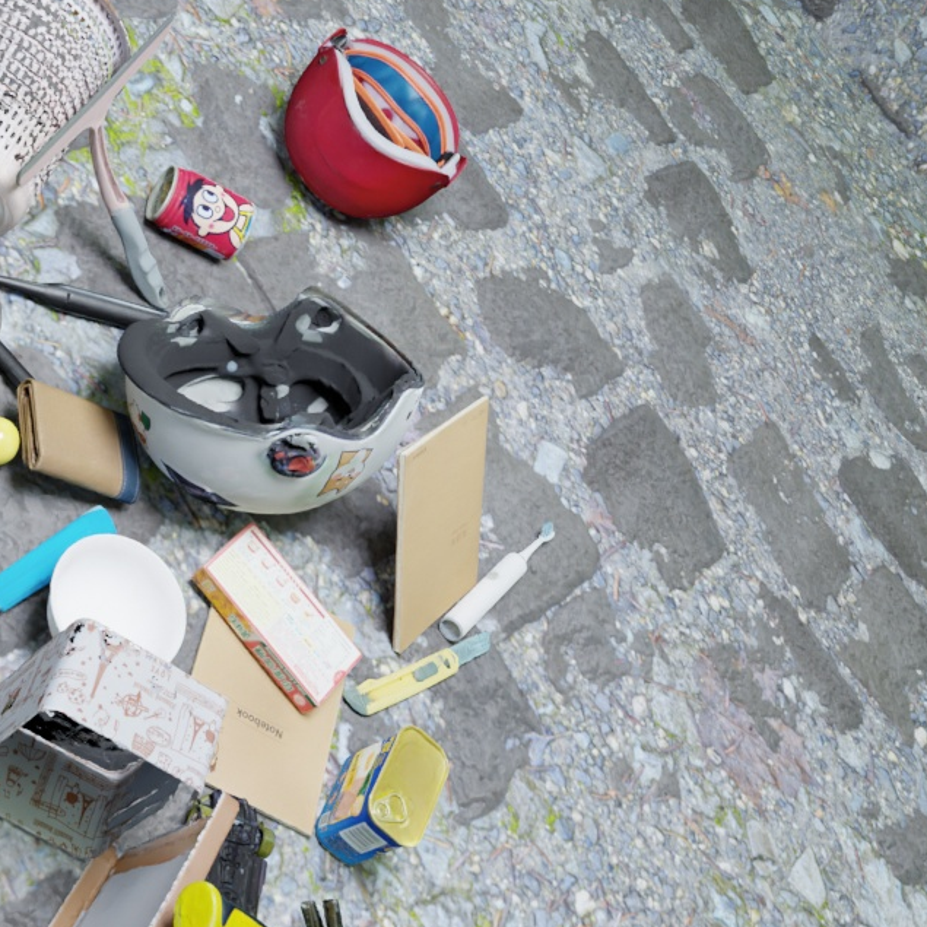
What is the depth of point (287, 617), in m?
1.16
